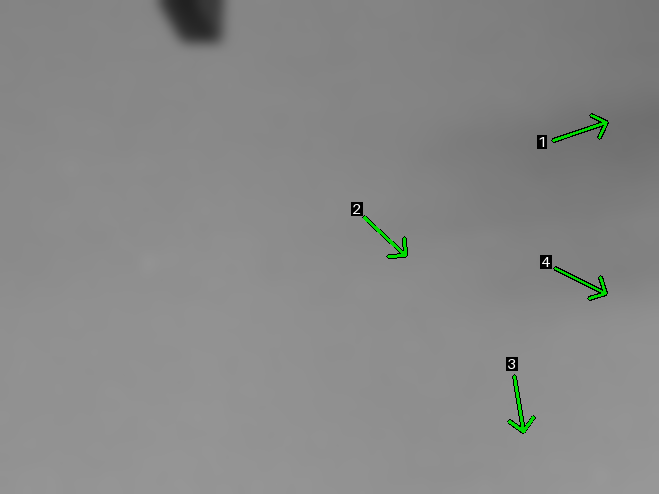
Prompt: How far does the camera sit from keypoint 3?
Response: 19.7in

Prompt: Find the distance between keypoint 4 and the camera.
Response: 20.6in

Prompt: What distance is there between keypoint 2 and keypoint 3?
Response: 5.3in

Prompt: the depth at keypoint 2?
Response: 21.5in

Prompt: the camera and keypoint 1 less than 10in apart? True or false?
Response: false

